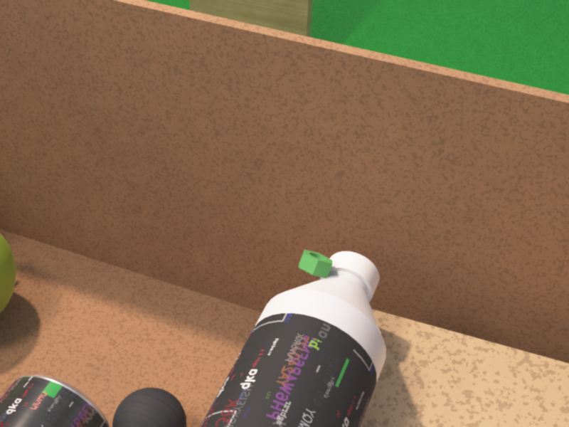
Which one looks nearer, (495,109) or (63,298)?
(495,109)

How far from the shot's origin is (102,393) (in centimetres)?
52.1

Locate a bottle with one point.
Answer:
(309, 356)

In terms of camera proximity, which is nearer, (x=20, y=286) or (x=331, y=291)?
(x=331, y=291)

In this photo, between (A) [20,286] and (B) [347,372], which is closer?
(B) [347,372]

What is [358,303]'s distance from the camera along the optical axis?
40.7 centimetres

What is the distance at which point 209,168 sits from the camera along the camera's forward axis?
51.0cm

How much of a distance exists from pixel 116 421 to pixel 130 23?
22.5cm

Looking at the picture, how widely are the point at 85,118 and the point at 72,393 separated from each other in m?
0.177

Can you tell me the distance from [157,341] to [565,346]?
26.1 centimetres

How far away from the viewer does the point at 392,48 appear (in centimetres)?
241.0

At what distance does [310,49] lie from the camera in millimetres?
430

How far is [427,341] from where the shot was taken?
465mm

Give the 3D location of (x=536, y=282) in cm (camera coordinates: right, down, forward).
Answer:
(14.4, 4.0, 47.0)

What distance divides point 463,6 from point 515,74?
0.412 metres

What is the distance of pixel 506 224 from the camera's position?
453mm

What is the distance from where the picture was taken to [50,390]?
0.441 m

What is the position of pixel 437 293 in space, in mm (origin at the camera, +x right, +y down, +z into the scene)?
(94, 49, 503)
